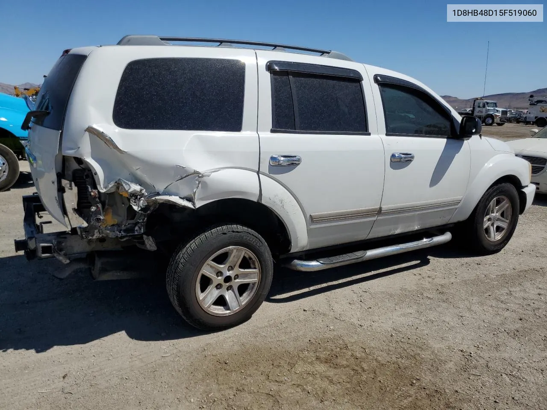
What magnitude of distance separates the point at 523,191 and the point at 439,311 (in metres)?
2.44

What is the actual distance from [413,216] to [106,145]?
3.04 metres

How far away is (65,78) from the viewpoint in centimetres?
333

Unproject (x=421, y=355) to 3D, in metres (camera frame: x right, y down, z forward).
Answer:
(1.09, 1.11, 3.41)

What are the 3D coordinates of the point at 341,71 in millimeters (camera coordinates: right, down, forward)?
(601, -1181, 4109)

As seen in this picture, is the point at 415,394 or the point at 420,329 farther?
the point at 420,329

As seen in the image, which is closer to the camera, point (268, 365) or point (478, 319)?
point (268, 365)

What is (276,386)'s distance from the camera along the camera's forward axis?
2.98 metres

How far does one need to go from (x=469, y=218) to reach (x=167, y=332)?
3644 millimetres

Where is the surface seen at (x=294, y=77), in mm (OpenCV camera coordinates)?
(171, -1055, 3830)

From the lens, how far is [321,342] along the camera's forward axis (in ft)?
11.6

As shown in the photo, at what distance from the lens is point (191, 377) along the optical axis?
305 cm

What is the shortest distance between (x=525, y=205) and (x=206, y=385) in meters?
4.66

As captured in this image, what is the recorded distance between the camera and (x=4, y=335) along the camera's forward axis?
11.3ft

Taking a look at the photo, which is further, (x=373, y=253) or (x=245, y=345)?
(x=373, y=253)

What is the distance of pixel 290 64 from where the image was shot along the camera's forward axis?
3.81 metres

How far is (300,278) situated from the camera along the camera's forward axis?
4715 mm

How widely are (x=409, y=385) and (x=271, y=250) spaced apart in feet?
5.15

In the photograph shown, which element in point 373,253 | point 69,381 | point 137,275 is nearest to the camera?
point 69,381

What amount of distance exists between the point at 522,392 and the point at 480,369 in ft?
0.97

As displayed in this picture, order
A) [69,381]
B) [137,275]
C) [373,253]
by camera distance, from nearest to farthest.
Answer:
[69,381] < [137,275] < [373,253]

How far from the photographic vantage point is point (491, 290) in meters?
4.62

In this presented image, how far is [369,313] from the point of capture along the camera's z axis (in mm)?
4035
